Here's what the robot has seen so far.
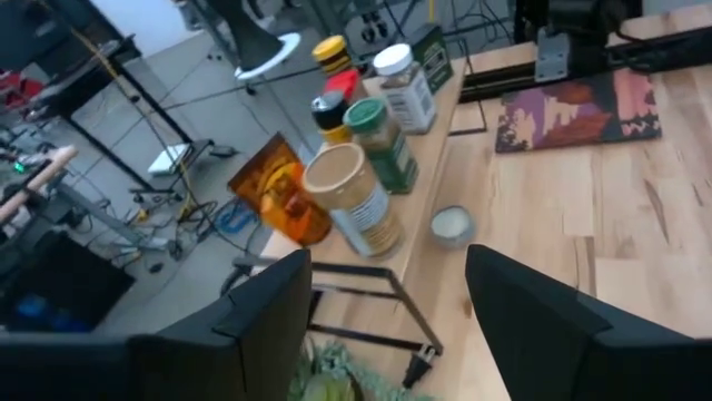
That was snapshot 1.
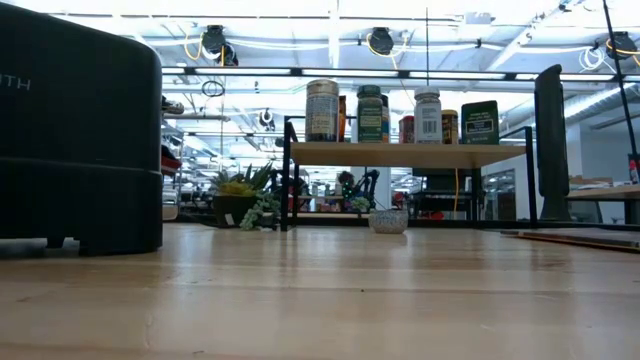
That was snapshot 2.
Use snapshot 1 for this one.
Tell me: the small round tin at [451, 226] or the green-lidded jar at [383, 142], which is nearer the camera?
green-lidded jar
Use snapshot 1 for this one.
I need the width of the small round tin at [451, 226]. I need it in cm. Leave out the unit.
5.8
